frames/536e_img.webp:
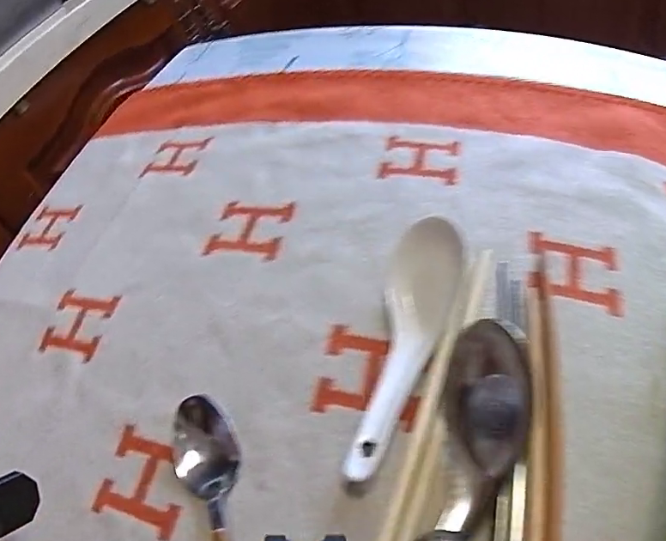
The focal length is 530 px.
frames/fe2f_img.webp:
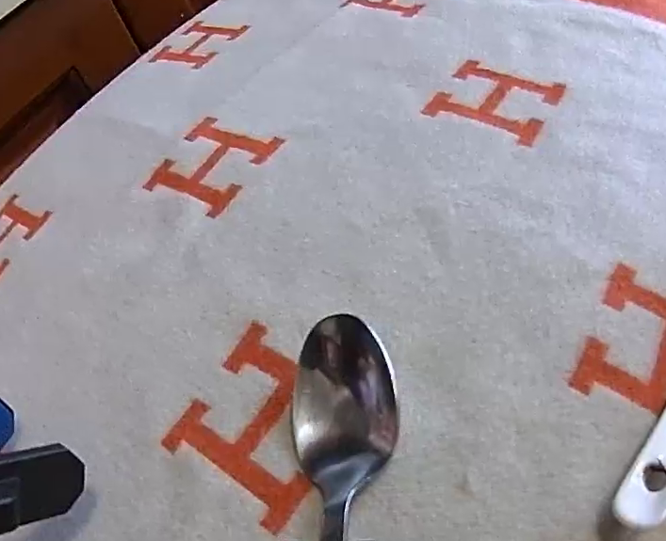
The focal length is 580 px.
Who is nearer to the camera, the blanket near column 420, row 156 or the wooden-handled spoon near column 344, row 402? wooden-handled spoon
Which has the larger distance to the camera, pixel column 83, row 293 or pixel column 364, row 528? pixel column 83, row 293
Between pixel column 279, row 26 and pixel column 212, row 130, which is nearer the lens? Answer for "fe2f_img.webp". pixel column 212, row 130
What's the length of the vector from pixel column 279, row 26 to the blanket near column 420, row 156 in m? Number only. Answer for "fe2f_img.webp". 0.144
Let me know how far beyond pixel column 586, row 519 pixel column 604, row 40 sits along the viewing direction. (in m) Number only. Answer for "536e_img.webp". 0.690
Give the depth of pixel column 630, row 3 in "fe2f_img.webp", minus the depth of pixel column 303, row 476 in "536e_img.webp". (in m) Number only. 0.055
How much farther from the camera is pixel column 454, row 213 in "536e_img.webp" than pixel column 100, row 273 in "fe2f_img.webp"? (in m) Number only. 0.074
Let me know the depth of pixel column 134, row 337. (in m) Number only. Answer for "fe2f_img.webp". 0.178
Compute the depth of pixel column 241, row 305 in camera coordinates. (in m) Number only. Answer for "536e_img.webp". 0.261
